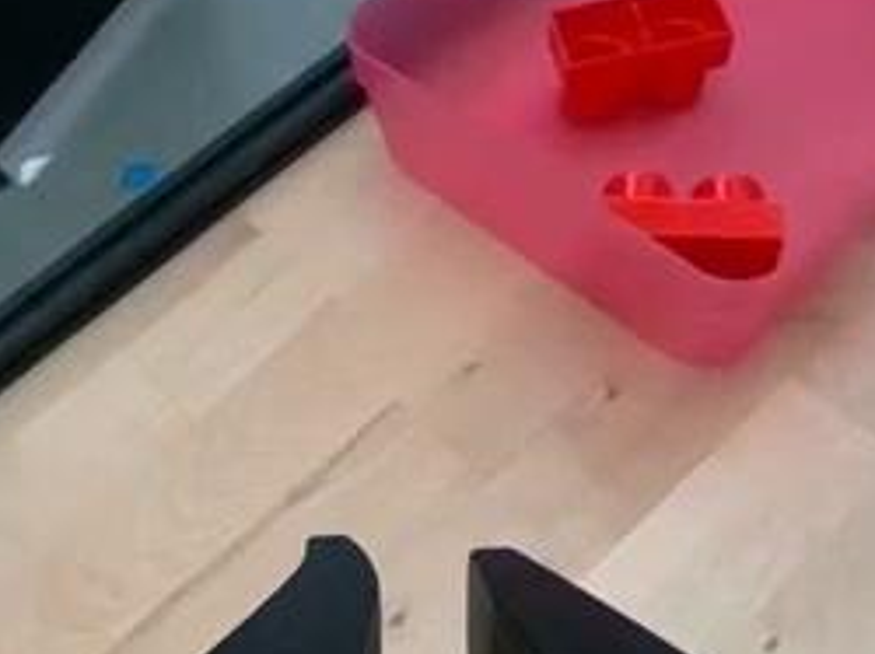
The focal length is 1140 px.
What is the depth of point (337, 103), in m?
0.474
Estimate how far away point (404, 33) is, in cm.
44.4
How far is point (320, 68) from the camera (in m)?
0.474
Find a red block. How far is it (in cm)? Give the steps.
Pixel: (638, 43)
Opposite edges: (557, 71), (732, 36)
Size in pixels = √((732 - 557)² + (71 - 36)²) = 178 px
Real size ≈ 6.7 cm
Distance from the camera = focal length × real size / size in pixels = 1140 × 6.7 / 178 = 42.9 cm
